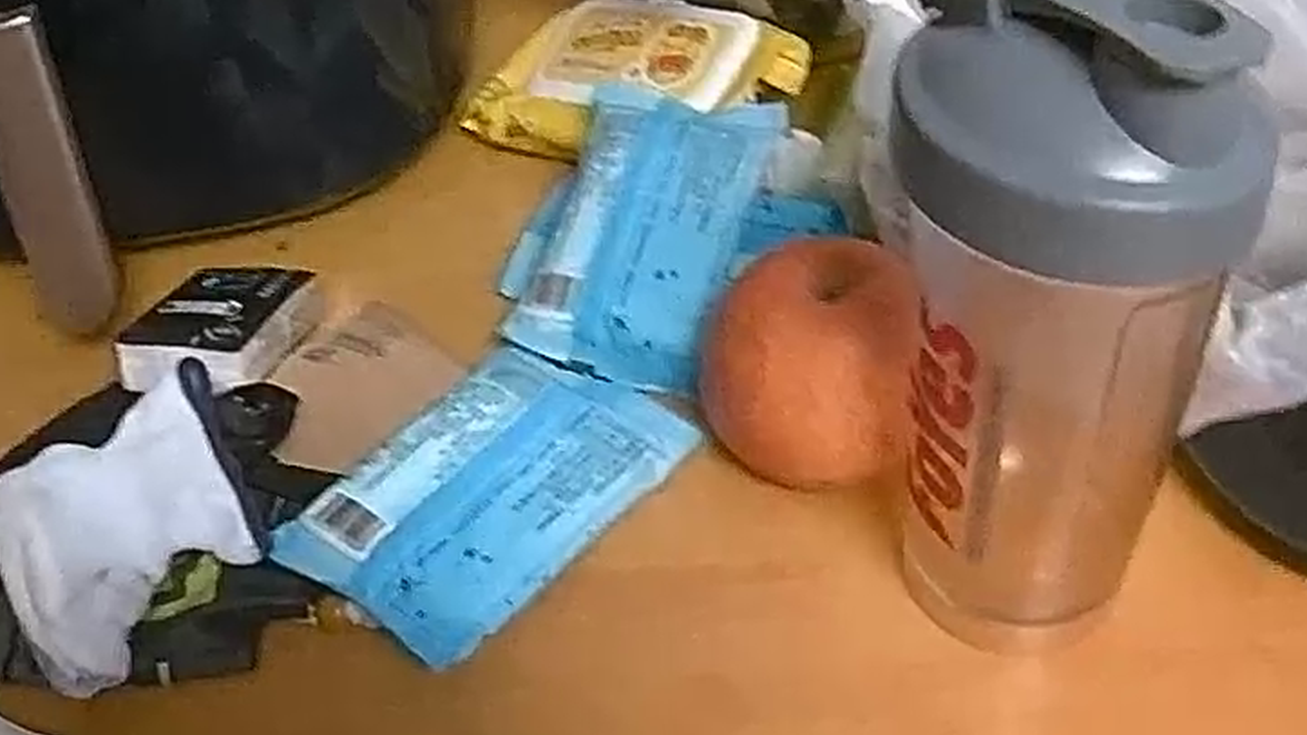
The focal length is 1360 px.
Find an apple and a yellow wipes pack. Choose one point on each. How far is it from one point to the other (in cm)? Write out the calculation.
Apple: at (810, 364), depth ≈ 37.4 cm
Yellow wipes pack: at (634, 66), depth ≈ 50.7 cm
Offset in the image plane ≈ 14.3 cm
Depth offset = 50.7 - 37.4 = 13.3 cm
Distance = √(offset in the image plane² + depth offset²) = √(14.3² + 13.3²) = 19.5 cm
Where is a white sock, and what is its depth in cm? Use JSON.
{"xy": [109, 516], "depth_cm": 38.7}
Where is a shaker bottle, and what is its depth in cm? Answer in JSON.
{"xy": [1059, 292], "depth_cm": 25.4}
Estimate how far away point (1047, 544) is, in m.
0.325
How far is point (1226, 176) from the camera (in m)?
0.231
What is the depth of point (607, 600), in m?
0.399
